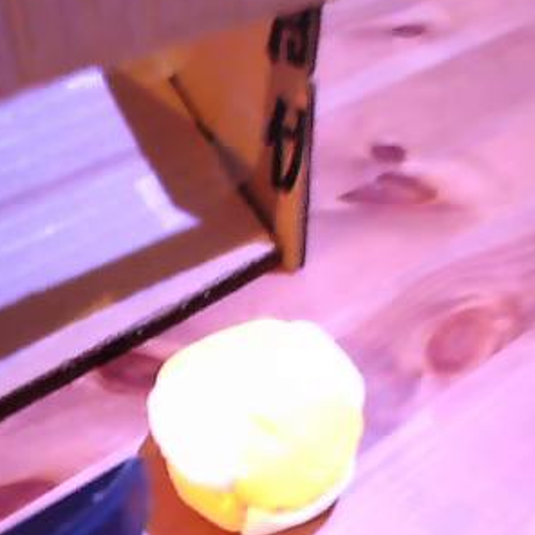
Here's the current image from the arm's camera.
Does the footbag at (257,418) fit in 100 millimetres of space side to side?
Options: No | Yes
Yes

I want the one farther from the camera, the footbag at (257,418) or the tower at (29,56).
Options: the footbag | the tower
the footbag

